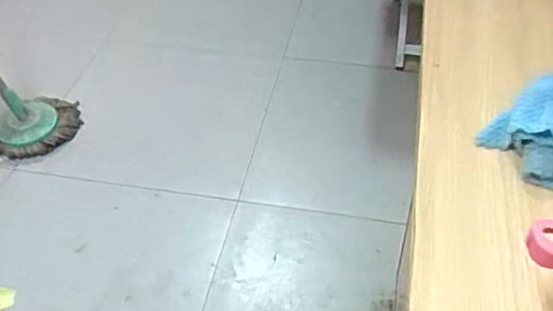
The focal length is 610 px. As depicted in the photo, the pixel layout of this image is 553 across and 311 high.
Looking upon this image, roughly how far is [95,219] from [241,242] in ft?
1.174

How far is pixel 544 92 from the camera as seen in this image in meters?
0.565

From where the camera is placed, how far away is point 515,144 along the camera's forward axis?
0.557 metres

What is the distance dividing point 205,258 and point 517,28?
0.929 meters

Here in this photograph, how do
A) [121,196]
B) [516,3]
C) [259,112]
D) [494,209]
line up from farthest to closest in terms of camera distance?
[259,112] > [121,196] > [516,3] > [494,209]

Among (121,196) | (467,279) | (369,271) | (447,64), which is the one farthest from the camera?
(121,196)

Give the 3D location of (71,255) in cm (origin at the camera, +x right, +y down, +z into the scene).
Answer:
(-47.1, 22.8, 142.4)

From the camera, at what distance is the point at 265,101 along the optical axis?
194.6cm

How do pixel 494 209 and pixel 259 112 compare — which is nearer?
pixel 494 209

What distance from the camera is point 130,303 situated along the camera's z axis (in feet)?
4.416

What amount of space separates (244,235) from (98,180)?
16.18 inches

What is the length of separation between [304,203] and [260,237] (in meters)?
0.158

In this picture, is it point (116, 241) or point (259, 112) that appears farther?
point (259, 112)

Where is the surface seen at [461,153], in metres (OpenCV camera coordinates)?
(0.176, -0.002, 0.580)

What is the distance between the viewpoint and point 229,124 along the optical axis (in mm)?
2019

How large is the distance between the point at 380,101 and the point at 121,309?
0.914 meters

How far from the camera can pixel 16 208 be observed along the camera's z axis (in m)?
1.526

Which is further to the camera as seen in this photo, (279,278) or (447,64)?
(279,278)

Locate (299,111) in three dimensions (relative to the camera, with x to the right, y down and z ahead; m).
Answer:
(0.071, -0.134, 1.866)

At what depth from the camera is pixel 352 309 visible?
1.304 meters

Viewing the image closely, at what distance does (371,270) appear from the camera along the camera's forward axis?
1.364 m

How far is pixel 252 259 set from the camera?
55.35 inches

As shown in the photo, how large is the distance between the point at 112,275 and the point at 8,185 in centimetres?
42.4
